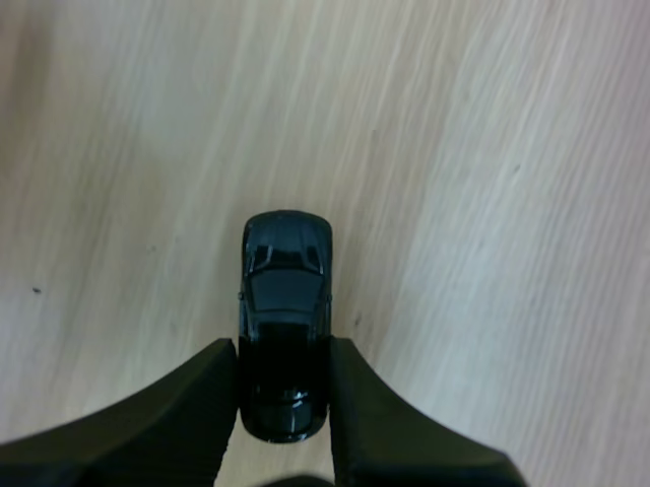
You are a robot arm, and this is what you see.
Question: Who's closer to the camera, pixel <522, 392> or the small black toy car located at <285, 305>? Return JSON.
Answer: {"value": "small black toy car located at <285, 305>"}

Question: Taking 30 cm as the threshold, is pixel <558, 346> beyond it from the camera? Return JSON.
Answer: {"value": false}

